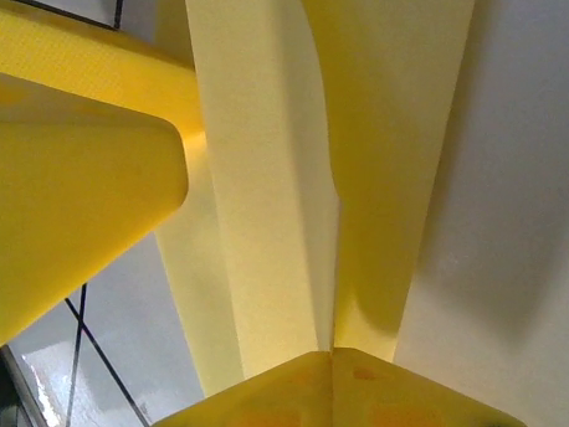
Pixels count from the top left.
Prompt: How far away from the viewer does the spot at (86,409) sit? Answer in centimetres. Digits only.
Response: 22.9

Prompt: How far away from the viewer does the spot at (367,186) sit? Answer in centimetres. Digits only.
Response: 9.3

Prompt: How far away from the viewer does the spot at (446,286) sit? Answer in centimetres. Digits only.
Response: 8.5

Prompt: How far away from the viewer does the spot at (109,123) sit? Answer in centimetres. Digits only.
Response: 7.4

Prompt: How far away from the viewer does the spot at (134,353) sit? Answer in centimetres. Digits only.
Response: 18.2

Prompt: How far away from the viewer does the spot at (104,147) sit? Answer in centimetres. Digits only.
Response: 7.3

